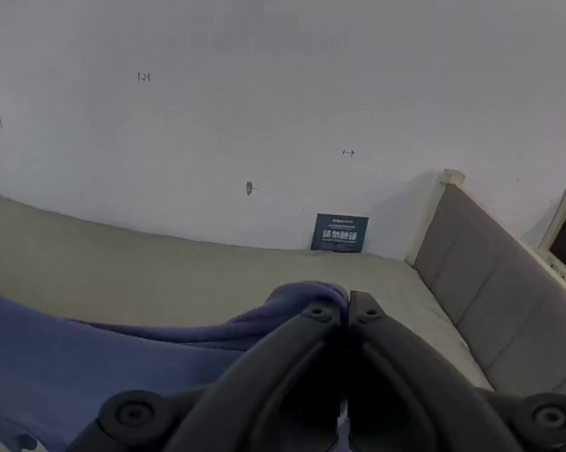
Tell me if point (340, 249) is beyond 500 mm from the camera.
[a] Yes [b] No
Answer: [a] Yes
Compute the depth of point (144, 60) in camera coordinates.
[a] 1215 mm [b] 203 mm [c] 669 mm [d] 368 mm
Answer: [c] 669 mm
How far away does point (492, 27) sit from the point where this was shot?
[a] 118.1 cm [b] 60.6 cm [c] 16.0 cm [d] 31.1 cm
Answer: [b] 60.6 cm
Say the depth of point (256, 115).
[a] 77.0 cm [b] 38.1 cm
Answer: [a] 77.0 cm
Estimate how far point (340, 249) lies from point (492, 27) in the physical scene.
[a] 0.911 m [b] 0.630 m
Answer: [a] 0.911 m
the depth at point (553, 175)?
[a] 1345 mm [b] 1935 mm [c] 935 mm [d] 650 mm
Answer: [c] 935 mm
